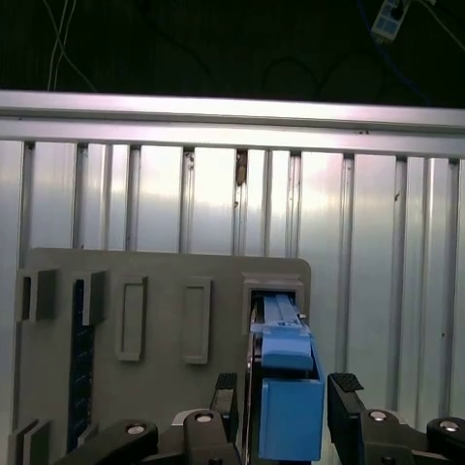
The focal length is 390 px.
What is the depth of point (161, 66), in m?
1.111
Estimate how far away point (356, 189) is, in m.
0.288
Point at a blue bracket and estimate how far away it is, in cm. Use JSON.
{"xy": [291, 401], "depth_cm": 12.5}
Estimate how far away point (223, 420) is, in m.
0.113
